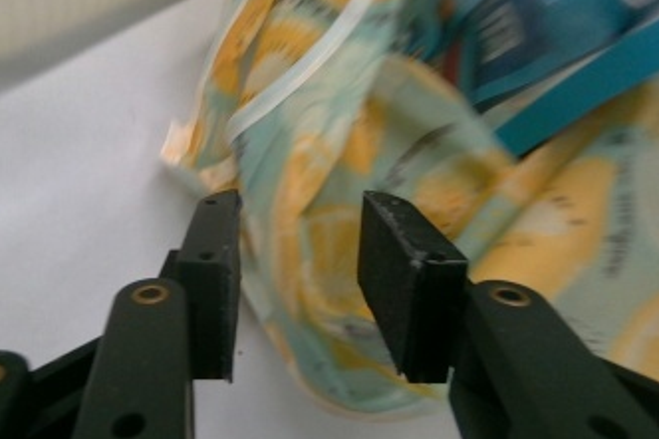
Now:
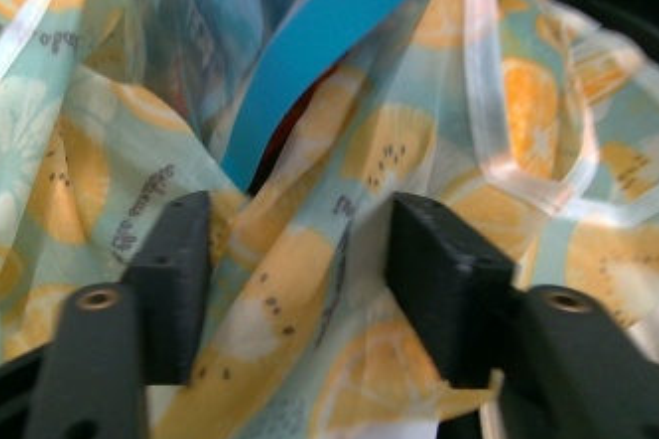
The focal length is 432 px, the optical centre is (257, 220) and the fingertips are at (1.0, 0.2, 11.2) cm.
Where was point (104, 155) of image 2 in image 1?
[384, 112]
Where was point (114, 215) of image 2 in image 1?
[386, 161]
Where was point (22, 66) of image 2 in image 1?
[355, 37]
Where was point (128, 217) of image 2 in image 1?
[398, 163]
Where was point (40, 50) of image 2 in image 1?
[368, 25]
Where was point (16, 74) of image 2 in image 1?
[351, 42]
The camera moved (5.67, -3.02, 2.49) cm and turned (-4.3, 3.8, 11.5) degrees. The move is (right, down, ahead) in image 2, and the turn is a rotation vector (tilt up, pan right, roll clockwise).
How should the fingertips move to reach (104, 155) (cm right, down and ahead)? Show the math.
Match in image 1: (384, 112)
Lens distortion: small
With the camera's turn undone = (384, 112) rotated by (4.3, -3.8, -11.5) degrees = (329, 58)
Disparity in x = 329 - 104 = 225 px
Pixels from centre = 329 - 257 = 72 px
Depth = (focal length * move right - pixels from centre * move ahead) / disparity = (432 * 5.67 - 72 * 2.49) / 225 = (2449.44 - 179.28) / 225 = 2270.16 / 225 = 10.1 cm
Right of the camera = (x - centre x) * depth / focal length = (104 - 257) * 10.1 / 432 = -3.6 cm
Down from the camera = (y - centre y) * depth / focal length = (155 - 220) * 10.1 / 432 = -1.5 cm
Offset = (right, down, depth) - fingertips = (-3.6, -1.5, 10.1) - (1.0, 0.2, 11.2) = (-4.6, -1.7, -1.1) cm
Between the fingers? no
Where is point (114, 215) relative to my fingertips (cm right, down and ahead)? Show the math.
Match in image 1: (386, 161)
Lens distortion: small
With the camera's turn undone = (386, 161) rotated by (4.3, -3.8, -11.5) degrees = (340, 107)
Disparity in x = 340 - 114 = 226 px
Pixels from centre = 340 - 257 = 83 px
Depth = (focal length * move right - pixels from centre * move ahead) / disparity = (432 * 5.67 - 83 * 2.49) / 226 = (2449.44 - 206.67) / 226 = 2242.77 / 226 = 9.9 cm
Right of the camera = (x - centre x) * depth / focal length = (114 - 257) * 9.9 / 432 = -3.3 cm
Down from the camera = (y - centre y) * depth / focal length = (215 - 220) * 9.9 / 432 = -0.1 cm
Offset = (right, down, depth) - fingertips = (-3.3, -0.1, 9.9) - (1.0, 0.2, 11.2) = (-4.3, -0.3, -1.3) cm
Between the fingers? maybe
